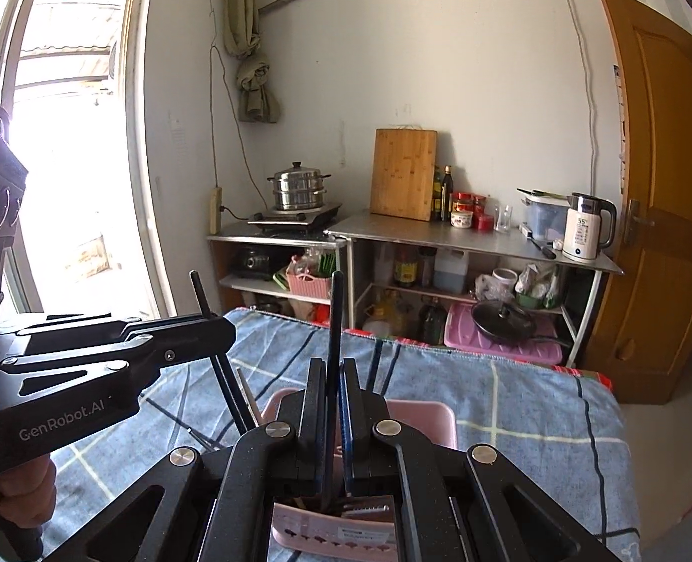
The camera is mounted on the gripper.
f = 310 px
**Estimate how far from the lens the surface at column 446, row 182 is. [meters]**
1.34 m.

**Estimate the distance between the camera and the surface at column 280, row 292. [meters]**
1.39 m.

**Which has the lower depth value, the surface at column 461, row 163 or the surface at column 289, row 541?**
The surface at column 289, row 541.

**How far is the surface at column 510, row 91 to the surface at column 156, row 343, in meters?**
1.60 m.

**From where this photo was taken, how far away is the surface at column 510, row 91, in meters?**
1.09 m.

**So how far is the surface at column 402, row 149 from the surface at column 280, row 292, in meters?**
0.89 m.

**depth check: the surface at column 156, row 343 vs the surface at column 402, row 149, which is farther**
The surface at column 402, row 149.

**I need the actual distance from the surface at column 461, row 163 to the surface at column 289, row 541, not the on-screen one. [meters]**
1.51 m.

